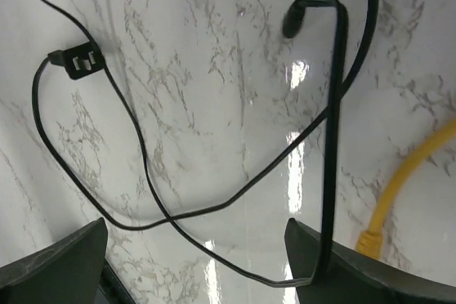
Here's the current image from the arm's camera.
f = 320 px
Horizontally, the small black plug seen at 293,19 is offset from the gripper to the right.
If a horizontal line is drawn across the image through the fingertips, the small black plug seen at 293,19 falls above it.
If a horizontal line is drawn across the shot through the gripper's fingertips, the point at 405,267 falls below it.
